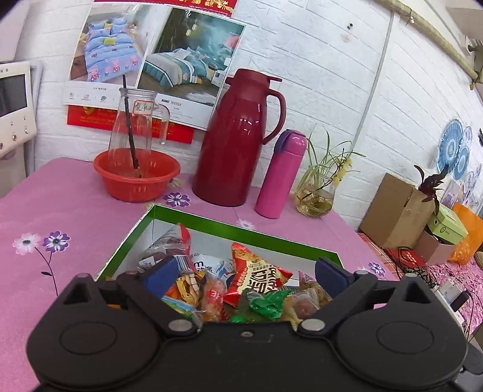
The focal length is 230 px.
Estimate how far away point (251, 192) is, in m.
0.611
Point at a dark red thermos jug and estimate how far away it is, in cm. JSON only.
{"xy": [238, 139], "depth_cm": 45.2}
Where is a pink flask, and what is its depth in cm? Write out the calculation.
Pixel: (281, 175)
Edges: (266, 217), (296, 130)
Apparent span = sqrt((296 - 266)^2 + (217 - 130)^2) = 92 px
Real span: about 20.4 cm
Depth = focal length * real span / apparent span = 230 * 20.4 / 92 = 51.0 cm
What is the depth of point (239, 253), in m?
0.260
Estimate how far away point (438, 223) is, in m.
0.691
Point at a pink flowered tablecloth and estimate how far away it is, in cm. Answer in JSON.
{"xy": [60, 211], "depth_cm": 29.6}
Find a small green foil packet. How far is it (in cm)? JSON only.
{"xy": [266, 303], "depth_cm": 16.9}
